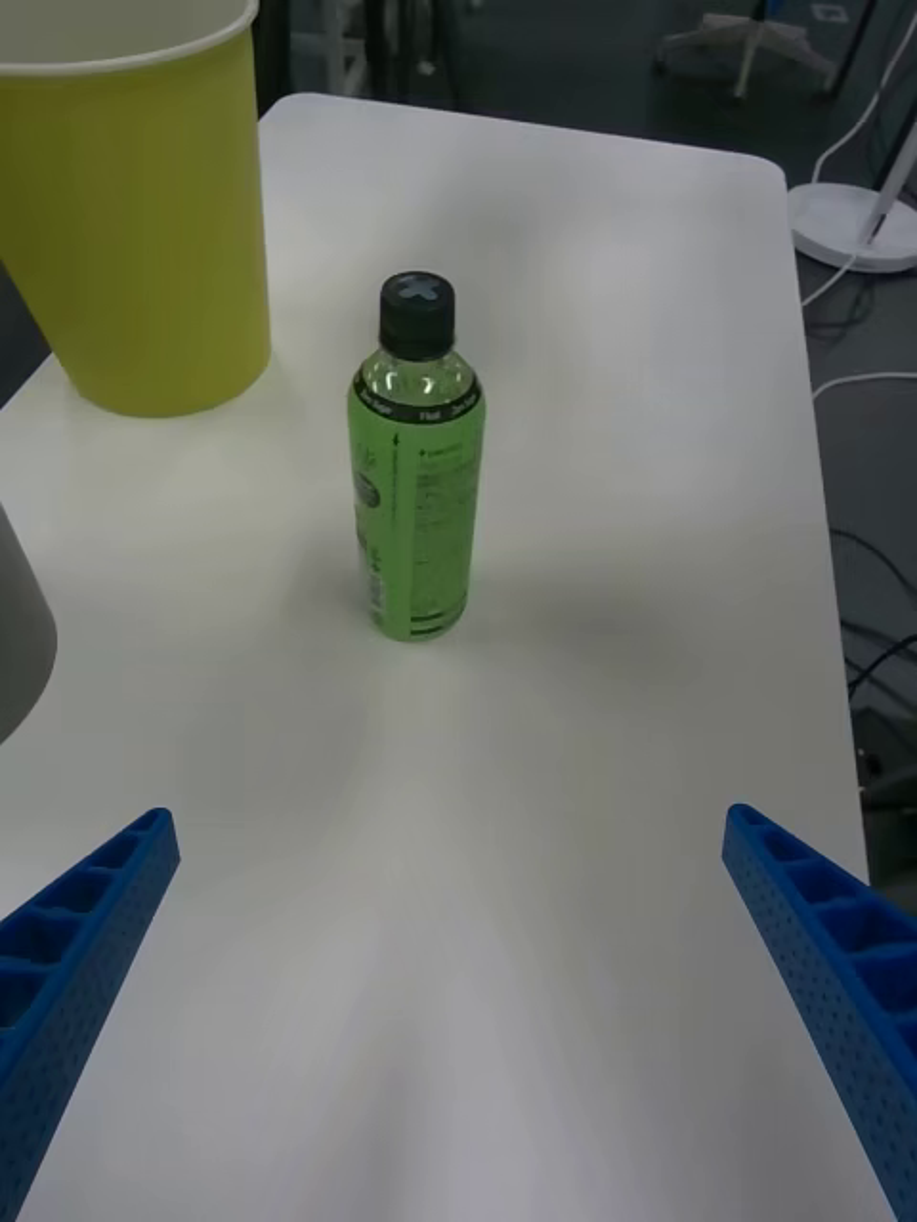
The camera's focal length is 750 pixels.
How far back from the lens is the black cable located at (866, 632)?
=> 150.9 cm
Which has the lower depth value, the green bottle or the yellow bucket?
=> the green bottle
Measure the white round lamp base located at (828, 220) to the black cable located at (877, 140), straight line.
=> 76.7 cm
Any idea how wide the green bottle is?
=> 5.9 cm
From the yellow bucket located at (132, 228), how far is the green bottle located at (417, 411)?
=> 25.1 cm
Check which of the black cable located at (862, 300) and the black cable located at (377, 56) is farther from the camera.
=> the black cable located at (862, 300)
